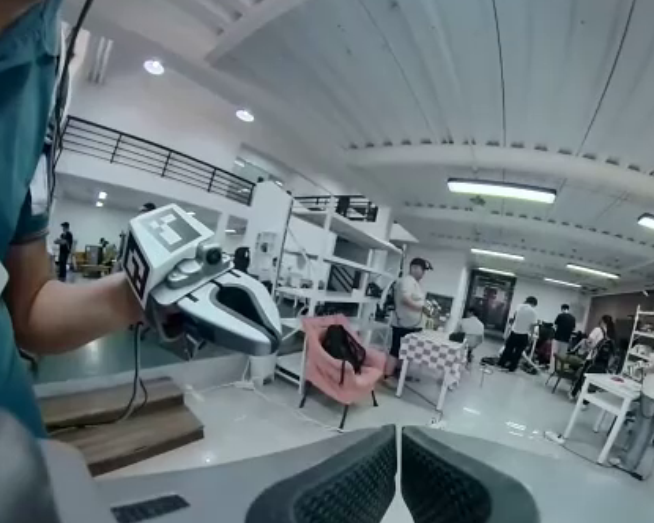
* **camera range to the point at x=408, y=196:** 438.4 centimeters
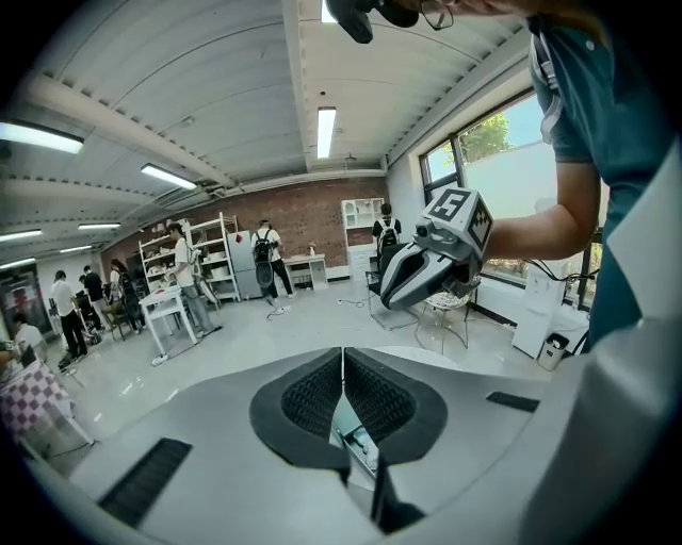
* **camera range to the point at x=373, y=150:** 321.2 centimeters
